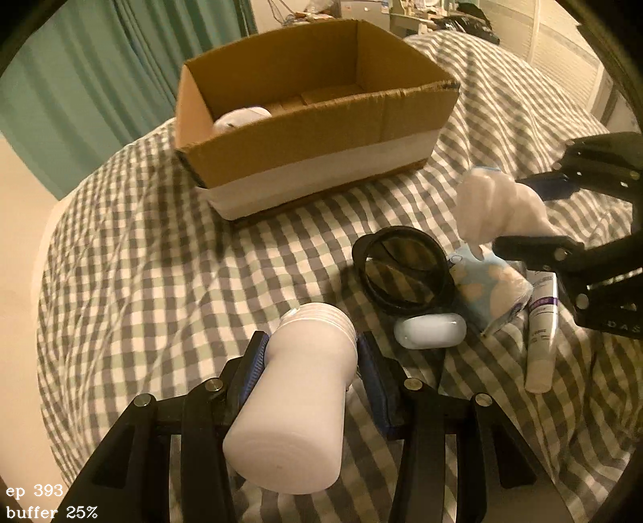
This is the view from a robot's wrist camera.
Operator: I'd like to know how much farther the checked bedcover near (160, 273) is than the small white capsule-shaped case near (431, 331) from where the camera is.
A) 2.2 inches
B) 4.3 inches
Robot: A
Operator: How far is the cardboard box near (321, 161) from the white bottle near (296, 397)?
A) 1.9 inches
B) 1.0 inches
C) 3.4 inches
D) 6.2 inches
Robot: D
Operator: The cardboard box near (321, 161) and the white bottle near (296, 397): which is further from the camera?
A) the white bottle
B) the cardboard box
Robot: B
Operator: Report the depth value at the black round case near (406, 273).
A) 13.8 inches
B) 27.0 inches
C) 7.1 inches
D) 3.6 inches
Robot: C
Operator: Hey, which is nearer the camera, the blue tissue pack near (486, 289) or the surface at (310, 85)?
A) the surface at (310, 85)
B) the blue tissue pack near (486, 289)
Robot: B
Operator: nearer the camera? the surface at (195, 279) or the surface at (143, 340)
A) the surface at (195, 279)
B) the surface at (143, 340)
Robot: B
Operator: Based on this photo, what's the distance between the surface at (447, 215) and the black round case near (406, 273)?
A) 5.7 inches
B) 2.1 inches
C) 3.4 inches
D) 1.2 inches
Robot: C
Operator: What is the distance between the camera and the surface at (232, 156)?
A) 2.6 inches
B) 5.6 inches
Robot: B
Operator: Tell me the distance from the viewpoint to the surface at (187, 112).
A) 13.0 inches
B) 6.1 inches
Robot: B
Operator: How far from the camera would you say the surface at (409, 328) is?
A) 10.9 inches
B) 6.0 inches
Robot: B
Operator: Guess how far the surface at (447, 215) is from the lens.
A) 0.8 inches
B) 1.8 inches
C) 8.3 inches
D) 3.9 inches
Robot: C
